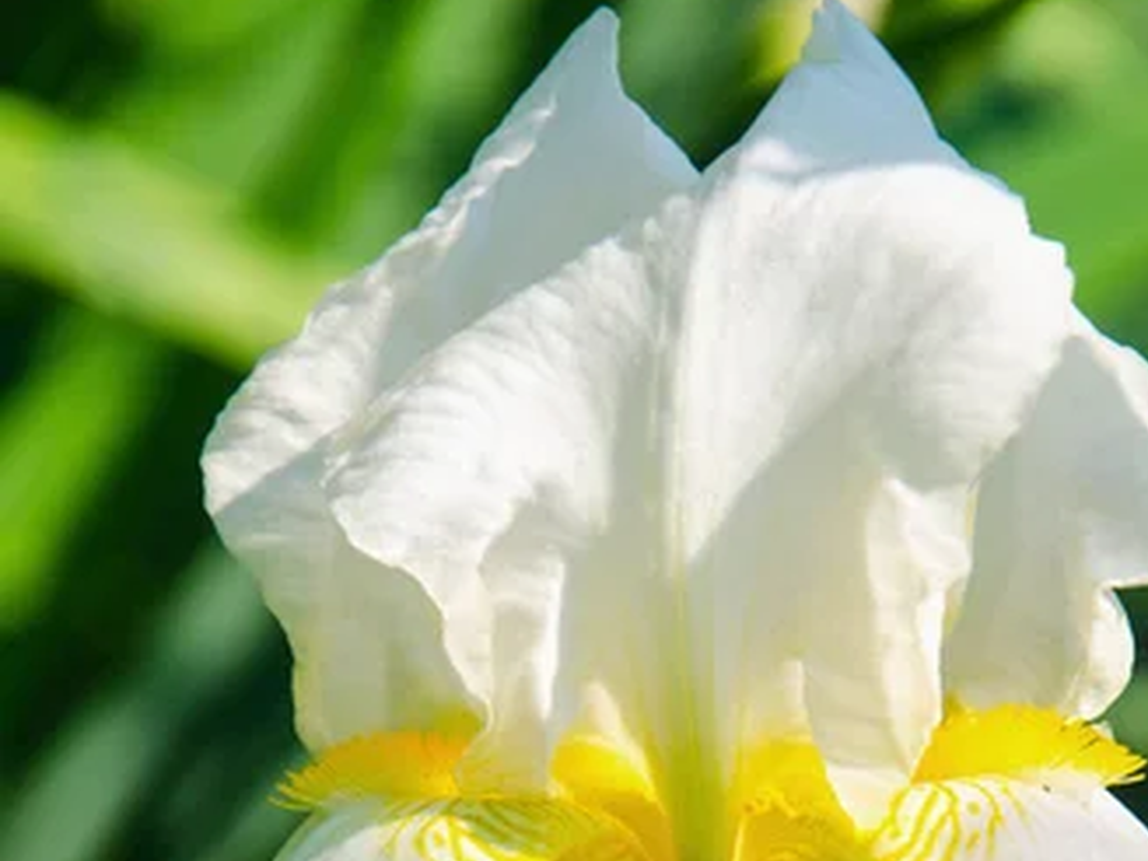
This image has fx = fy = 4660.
Q1. How far into the scene is the sunlit petal located at (383,337), counting from the camera in mm? Tell me briefly.
A1. Roughly 364 millimeters from the viewpoint.

